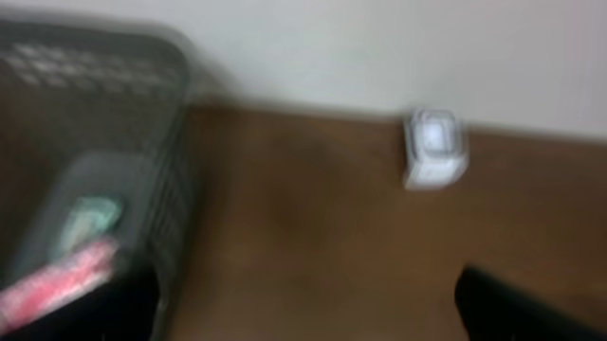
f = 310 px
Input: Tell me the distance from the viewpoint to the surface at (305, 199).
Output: 0.57 m
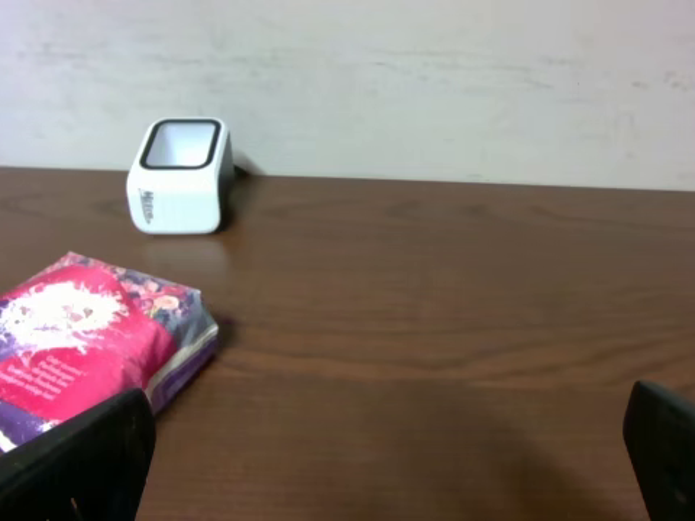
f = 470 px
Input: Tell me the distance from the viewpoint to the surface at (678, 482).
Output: 0.08 m
